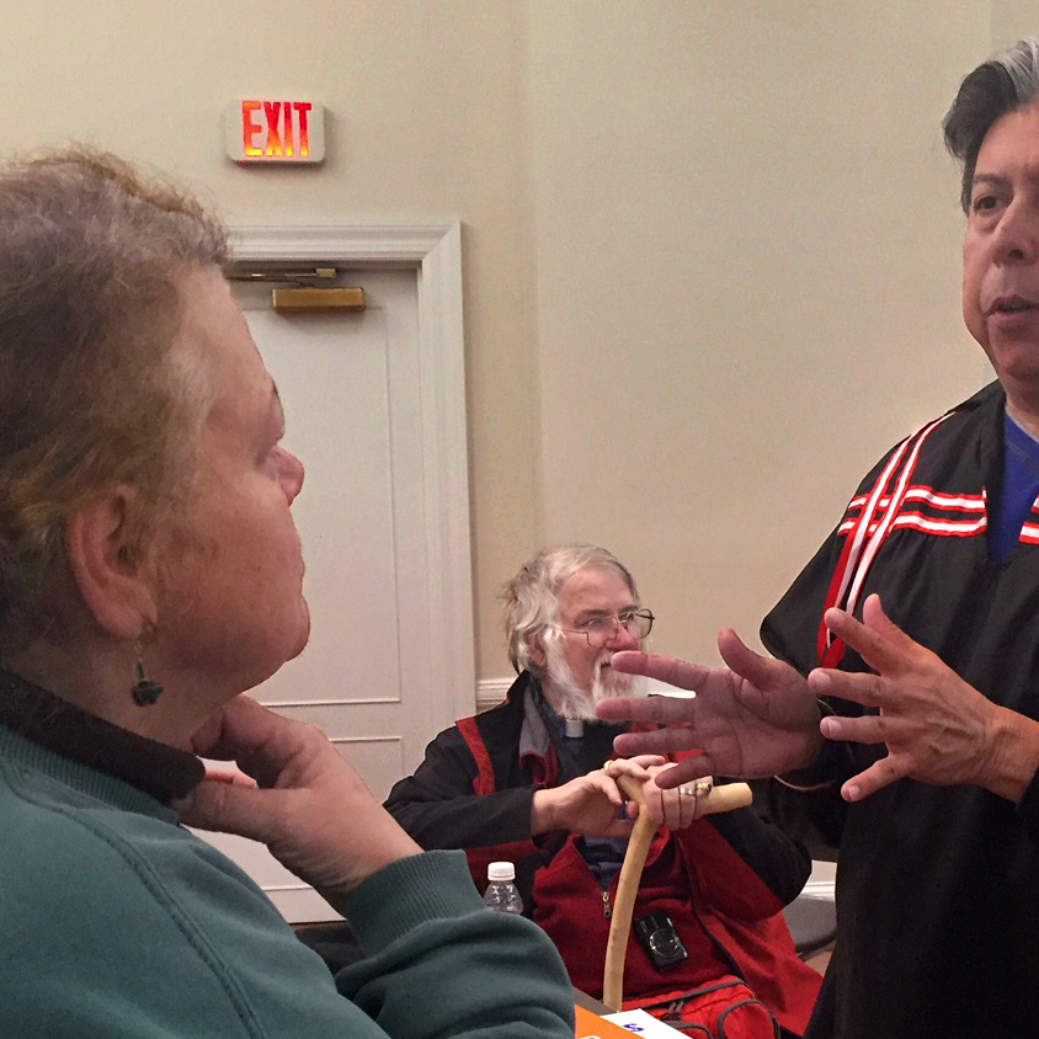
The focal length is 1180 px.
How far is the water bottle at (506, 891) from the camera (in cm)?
204.7
